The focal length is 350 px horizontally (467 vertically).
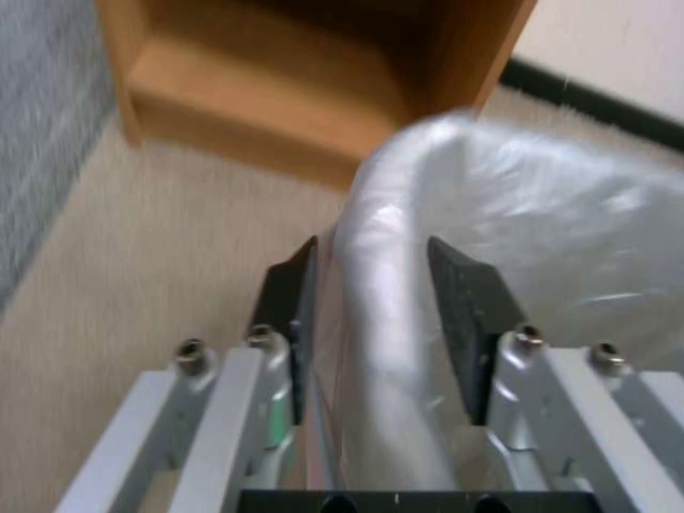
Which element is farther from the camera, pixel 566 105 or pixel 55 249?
pixel 566 105

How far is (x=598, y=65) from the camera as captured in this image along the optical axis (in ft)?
2.404

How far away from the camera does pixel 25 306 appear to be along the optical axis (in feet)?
1.035

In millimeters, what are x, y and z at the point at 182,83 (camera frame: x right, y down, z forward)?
(-181, -148, 394)

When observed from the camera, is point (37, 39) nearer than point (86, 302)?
No

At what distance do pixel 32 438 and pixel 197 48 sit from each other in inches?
13.43

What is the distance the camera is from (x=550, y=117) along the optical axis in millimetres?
746

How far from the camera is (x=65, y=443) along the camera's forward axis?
27.6 centimetres

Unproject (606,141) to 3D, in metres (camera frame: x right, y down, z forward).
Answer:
(0.593, -0.194, 0.774)

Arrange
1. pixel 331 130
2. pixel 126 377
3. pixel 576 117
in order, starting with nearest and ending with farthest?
pixel 126 377 < pixel 331 130 < pixel 576 117

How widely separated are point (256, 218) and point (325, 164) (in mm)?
101

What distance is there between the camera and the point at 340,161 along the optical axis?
0.437 metres

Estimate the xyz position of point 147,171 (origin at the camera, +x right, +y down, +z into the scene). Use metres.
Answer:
(-0.232, -0.077, 0.414)

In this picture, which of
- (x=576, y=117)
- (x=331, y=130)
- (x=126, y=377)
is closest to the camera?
(x=126, y=377)

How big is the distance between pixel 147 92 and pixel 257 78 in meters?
0.124

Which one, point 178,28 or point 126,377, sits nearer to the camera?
point 126,377

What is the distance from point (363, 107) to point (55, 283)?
367 mm

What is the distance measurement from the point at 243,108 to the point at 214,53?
0.080 metres

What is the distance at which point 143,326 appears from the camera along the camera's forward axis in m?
0.331

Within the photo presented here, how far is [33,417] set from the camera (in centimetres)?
27.9

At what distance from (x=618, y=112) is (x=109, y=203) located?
3.298 ft

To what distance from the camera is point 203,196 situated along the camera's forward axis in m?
0.417

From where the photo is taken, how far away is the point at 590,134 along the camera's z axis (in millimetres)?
772
